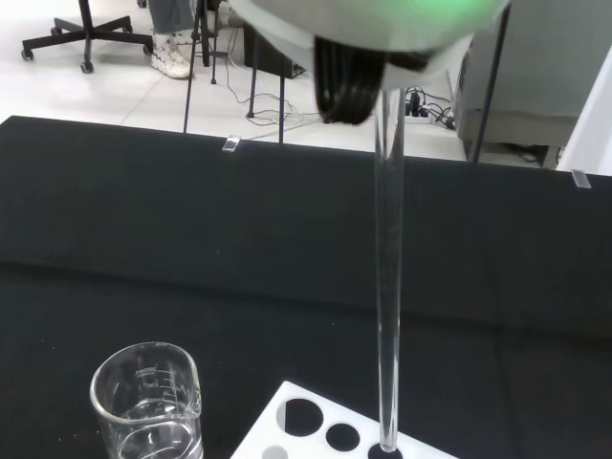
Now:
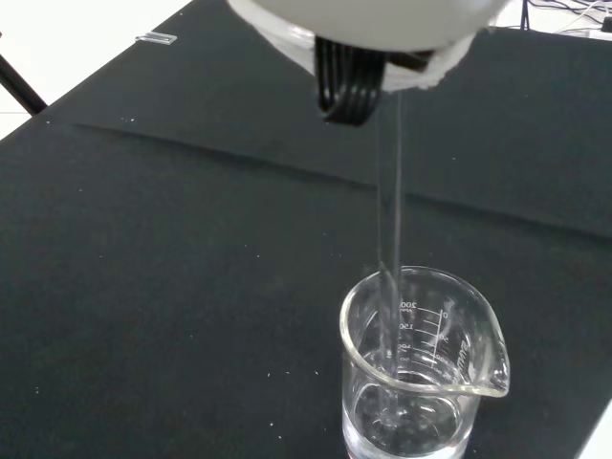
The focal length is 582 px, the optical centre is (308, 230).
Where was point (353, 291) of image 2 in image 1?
[104, 366]
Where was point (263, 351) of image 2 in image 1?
[57, 424]
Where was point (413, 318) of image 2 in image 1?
[157, 378]
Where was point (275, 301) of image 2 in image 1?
[68, 383]
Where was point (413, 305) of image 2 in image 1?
[154, 369]
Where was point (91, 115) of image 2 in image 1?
out of view
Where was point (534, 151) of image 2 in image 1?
[275, 240]
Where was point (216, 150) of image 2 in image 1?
[18, 264]
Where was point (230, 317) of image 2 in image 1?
[30, 402]
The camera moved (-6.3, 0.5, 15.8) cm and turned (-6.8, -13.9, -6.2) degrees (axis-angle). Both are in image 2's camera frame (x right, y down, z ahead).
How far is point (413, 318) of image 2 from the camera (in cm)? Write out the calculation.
Same point in image 1: (157, 378)
Lens distortion: small
Corrected for the turn = (157, 378) rotated by (6.8, 13.9, 6.2) degrees = (292, 294)
Disparity in x = 292 - 413 = -121 px
Pixels from centre = 292 - 308 = -16 px
Depth = (focal length × move right - pixels from centre × move ahead) / disparity = (582 × (-6.3) - (-16) × 15.8) / (-121) = (-3666.6 - (-252.8)) / (-121) = -3413.8 / (-121) = 28.2 cm
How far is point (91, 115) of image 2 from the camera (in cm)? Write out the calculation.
Same point in image 1: out of view, so can't triangulate
Depth ≈ 56.6 cm
